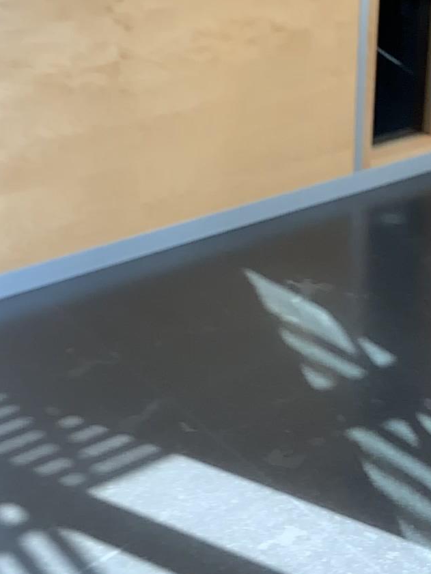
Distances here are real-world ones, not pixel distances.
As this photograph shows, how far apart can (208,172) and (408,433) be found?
4.49ft

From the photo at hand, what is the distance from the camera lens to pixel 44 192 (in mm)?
3388

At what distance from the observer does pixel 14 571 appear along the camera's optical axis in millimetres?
2290

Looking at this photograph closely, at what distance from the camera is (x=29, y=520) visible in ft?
7.98

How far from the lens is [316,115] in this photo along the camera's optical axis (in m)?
3.93

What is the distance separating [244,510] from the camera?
2.46 meters

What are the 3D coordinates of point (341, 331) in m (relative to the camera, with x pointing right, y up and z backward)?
(0.36, -0.13, -3.16)

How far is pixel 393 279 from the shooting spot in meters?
3.45

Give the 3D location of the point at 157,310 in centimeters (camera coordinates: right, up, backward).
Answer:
(-17, -7, -329)

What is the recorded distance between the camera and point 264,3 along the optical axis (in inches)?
142

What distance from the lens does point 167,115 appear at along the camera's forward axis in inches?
140

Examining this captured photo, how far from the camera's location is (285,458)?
8.59 ft

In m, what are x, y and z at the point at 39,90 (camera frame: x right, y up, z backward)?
(-0.52, 0.58, -3.23)
